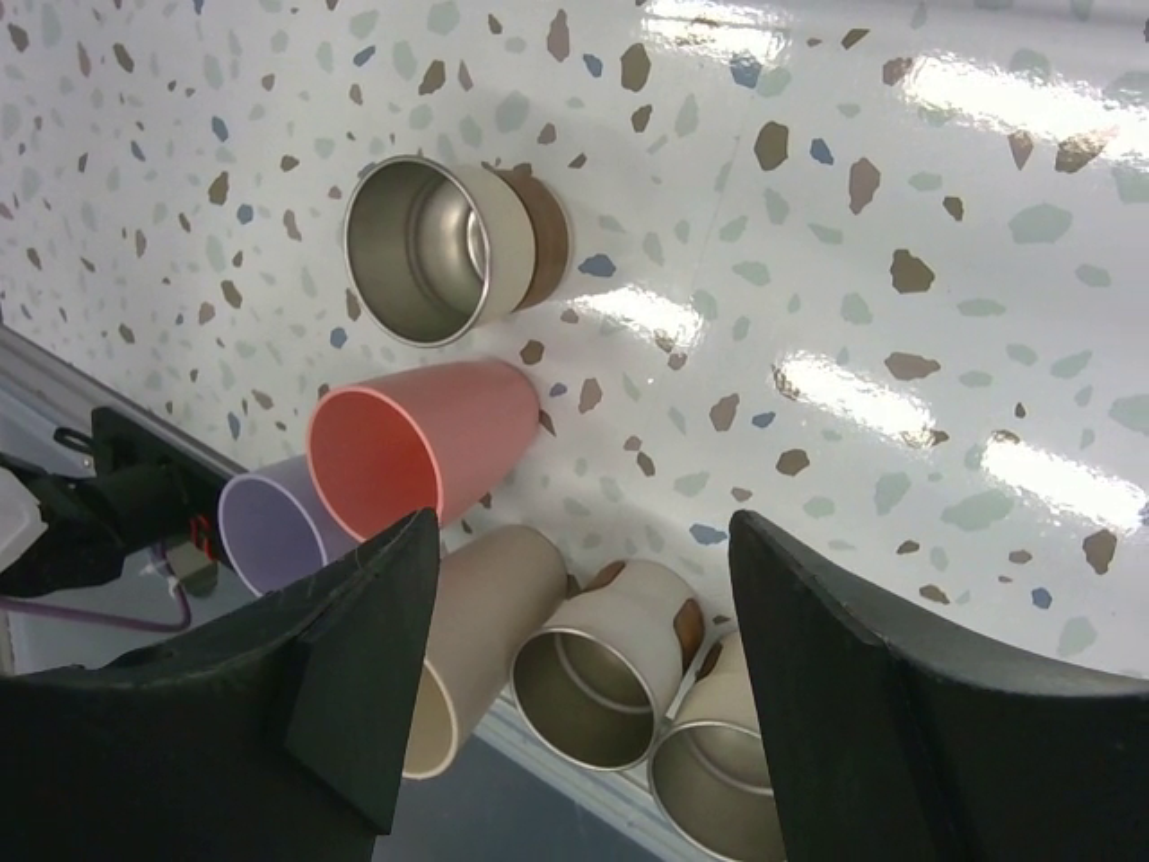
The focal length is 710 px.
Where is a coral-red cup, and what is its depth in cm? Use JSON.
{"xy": [403, 471], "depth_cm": 35.9}
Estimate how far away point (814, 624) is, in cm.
9.4
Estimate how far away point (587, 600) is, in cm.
34.5
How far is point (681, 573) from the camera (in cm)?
37.9
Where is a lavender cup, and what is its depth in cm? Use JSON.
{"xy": [270, 528], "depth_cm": 39.6}
